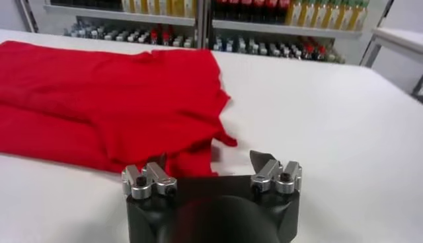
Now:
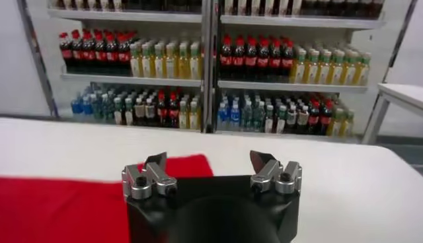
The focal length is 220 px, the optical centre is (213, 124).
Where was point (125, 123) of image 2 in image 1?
hidden
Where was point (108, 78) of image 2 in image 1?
[96, 12]
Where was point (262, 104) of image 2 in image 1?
[256, 47]
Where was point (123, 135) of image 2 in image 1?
[118, 47]
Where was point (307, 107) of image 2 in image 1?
[300, 53]
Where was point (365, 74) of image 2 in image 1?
[361, 19]
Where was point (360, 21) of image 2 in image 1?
out of view
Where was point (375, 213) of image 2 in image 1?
[347, 106]
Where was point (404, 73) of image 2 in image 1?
[401, 25]
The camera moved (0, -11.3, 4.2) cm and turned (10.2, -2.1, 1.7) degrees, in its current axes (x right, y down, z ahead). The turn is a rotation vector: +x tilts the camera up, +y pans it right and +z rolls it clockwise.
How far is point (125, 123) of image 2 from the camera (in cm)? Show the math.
Match in image 1: hidden, so can't triangulate
Depth: about 149.3 cm
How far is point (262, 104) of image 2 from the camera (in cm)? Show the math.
Match in image 1: (256, 47)
Lens distortion: small
With the camera's turn undone = (256, 47) rotated by (-10.2, 2.1, -1.7) degrees = (261, 87)
Parallax in y = 87 - 104 = -17 px
Pixels from centre = 87 - 124 = -37 px
Depth = (focal length * move down - pixels from centre * move ahead) / parallax = (220 * (-11.3) - (-37) * 4.2) / (-17) = (-2486 - (-155.4)) / (-17) = -2330.6 / (-17) = 137.1 cm
